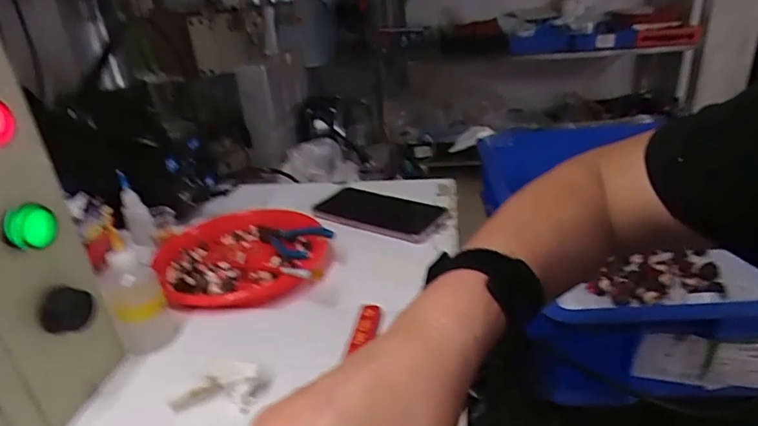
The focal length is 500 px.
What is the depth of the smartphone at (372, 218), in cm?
62.5
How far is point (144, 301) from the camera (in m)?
0.390
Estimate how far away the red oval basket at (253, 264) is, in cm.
52.7
